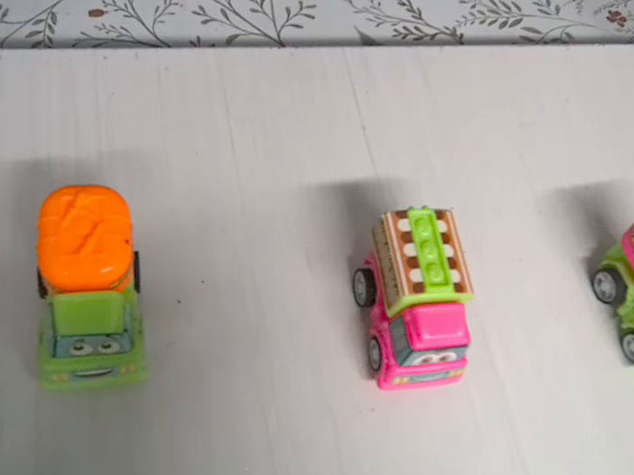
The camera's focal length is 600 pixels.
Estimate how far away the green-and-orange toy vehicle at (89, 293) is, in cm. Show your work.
Real size ≈ 5.4 cm
Edge pixels: (85, 185), (93, 386)
Apparent size = sqrt((93 - 85)^2 + (386 - 185)^2) = 201 px
Depth = focal length * real size / apparent size = 600 * 5.4 / 201 = 16.1 cm
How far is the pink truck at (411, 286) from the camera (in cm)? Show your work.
Real size ≈ 5.4 cm
Edge pixels: (398, 210), (428, 386)
Apparent size = sqrt((428 - 398)^2 + (386 - 210)^2) = 179 px
Depth = focal length * real size / apparent size = 600 * 5.4 / 179 = 18.1 cm
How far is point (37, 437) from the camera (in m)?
0.173
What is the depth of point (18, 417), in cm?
17.5
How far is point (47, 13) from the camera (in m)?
0.315
